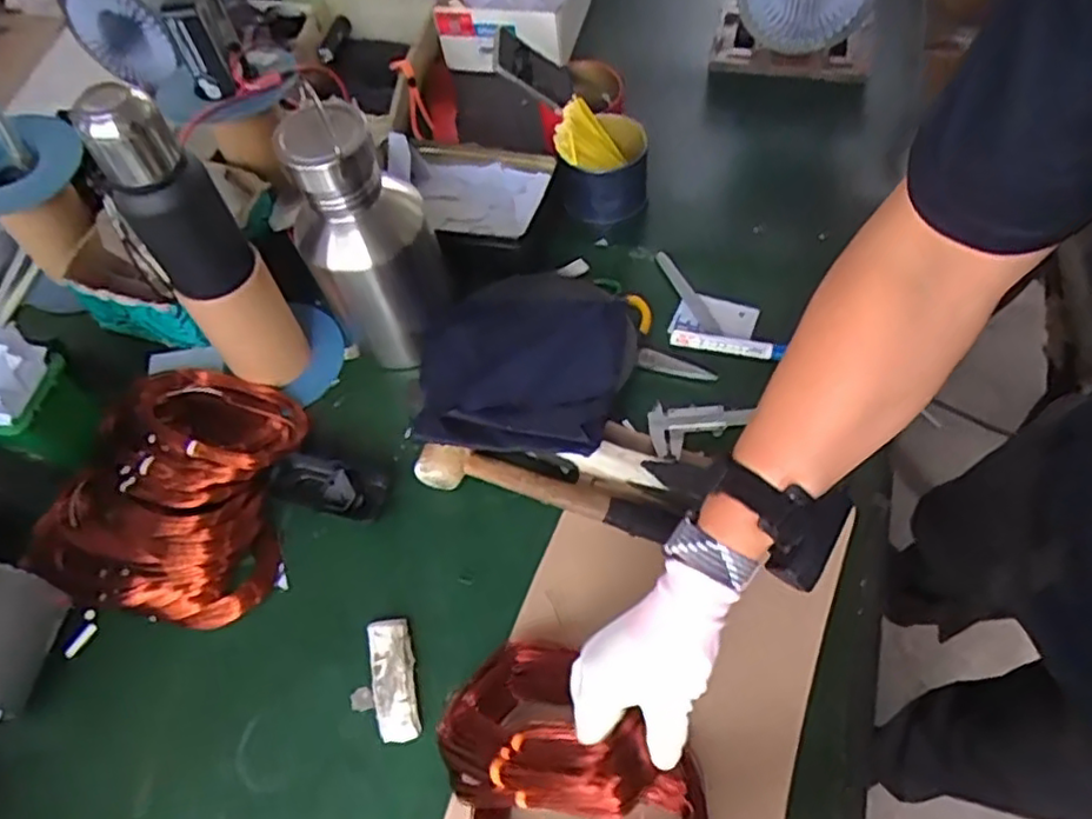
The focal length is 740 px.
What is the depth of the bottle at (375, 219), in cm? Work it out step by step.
Opposite edges: (280, 120), (420, 361)
Physical size ≈ 26.1 cm
Apparent size = √((420 - 280)² + (361 - 120)²) = 279 px
Distance from the camera = focal length × physical size / apparent size = 740 × 26.1 / 279 = 69.2 cm
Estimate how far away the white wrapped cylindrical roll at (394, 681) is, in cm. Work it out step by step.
Opposite edges: (387, 619), (400, 744)
Physical size ≈ 10.6 cm
Apparent size = √((400 - 387)² + (744 - 619)²) = 126 px
Distance from the camera = focal length × physical size / apparent size = 740 × 10.6 / 126 = 62.3 cm
